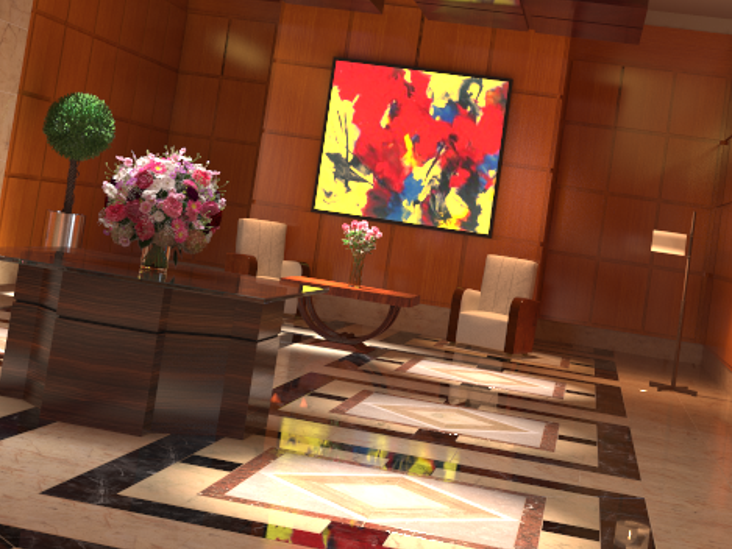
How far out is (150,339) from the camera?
262 inches

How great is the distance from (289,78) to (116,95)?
2.04 m

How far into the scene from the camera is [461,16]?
536 inches

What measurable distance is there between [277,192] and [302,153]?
515mm

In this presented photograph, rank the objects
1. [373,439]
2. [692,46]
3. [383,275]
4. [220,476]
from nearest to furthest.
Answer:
[220,476] → [373,439] → [383,275] → [692,46]

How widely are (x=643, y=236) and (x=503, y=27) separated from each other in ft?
13.3

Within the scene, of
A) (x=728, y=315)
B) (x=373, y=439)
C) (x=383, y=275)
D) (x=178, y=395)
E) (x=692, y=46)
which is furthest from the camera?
(x=692, y=46)

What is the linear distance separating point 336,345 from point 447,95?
12.8 ft

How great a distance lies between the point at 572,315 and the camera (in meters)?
17.0

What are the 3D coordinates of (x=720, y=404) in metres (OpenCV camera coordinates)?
(3.09, 1.12, 12.42)

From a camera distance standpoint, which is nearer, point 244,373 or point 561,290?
point 244,373

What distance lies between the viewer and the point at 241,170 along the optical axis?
17659 millimetres

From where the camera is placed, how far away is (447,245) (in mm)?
15073

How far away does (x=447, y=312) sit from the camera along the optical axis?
15126 mm

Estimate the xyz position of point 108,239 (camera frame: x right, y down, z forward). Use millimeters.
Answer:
(-3021, -414, 16232)

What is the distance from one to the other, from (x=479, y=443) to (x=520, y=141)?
7.32 meters

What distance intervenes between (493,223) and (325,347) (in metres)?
3.47

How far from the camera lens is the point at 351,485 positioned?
6299 millimetres

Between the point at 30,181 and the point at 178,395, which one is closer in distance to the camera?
the point at 178,395

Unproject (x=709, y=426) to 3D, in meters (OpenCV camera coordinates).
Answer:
(2.56, 1.12, 10.65)

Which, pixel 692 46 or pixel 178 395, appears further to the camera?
pixel 692 46

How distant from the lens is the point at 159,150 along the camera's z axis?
57.6 feet

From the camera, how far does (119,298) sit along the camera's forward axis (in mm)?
6680
